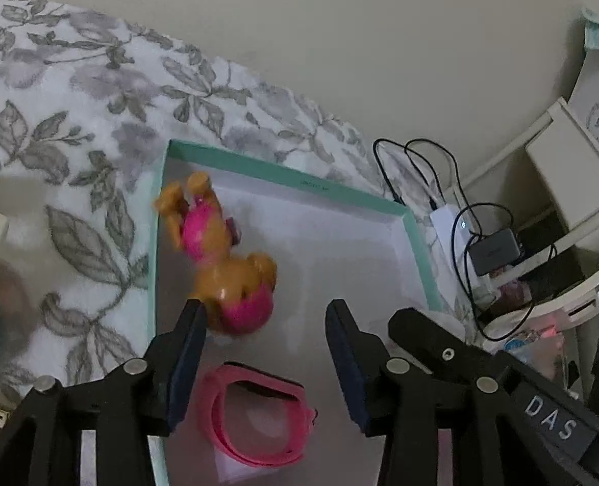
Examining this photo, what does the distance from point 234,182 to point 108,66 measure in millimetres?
149

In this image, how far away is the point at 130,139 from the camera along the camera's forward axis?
0.17 m

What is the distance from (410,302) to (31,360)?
0.28 metres

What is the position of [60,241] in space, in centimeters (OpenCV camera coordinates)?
(-11.9, 0.1, 12.4)

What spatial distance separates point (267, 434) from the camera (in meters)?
0.14

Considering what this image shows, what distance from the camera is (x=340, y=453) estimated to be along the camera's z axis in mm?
161

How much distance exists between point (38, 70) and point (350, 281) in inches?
11.51

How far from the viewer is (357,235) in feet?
0.86

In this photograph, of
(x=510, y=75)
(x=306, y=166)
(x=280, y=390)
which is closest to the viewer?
(x=280, y=390)

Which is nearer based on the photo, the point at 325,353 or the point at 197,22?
the point at 325,353

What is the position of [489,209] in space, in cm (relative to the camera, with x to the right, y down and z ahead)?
(42.1, -6.8, 59.9)

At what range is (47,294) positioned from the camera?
0.361ft

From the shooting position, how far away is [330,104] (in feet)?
1.24

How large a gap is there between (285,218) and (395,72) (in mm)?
276

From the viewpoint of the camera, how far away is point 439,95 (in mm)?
381

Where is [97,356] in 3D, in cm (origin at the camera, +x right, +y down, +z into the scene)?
(-9.0, 5.4, 11.5)

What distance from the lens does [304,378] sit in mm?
173

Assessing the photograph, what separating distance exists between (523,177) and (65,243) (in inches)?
28.28

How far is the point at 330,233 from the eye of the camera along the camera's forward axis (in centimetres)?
24.3

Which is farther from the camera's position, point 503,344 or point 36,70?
point 503,344

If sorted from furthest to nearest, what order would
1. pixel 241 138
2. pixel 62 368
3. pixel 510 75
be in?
pixel 510 75
pixel 241 138
pixel 62 368

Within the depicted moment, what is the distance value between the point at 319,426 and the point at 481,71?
46.4 centimetres
